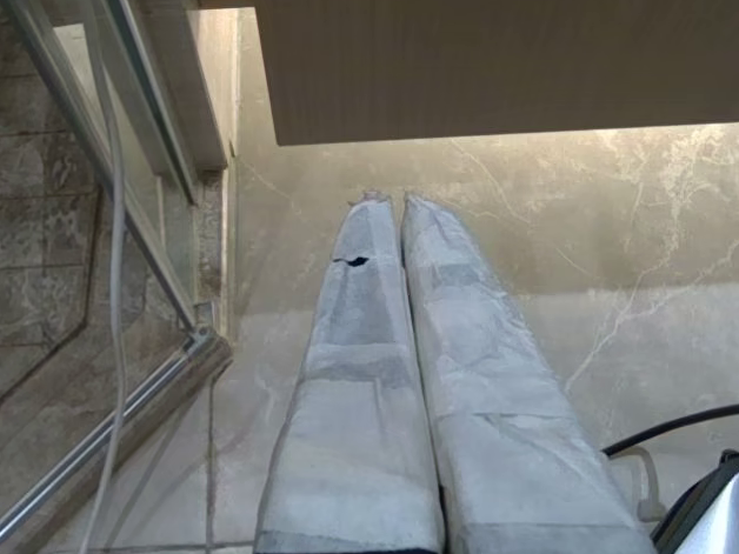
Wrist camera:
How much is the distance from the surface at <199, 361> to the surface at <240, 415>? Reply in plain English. The distance from the surface at <199, 361> to the surface at <240, 415> is 54 mm.
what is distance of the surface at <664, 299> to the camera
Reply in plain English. The range from the camera to the surface at <664, 299> is 666 mm.
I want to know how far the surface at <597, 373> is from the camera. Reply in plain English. Measured from the camera, the surface at <597, 373> is 633 mm away.
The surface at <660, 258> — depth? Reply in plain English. The surface at <660, 258> lies at roughly 683 mm from the camera.
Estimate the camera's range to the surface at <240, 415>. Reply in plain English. From the lens, the surface at <240, 415> is about 598 mm away.
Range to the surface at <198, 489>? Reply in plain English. Relative to the camera, the surface at <198, 489> sits at a depth of 569 mm.
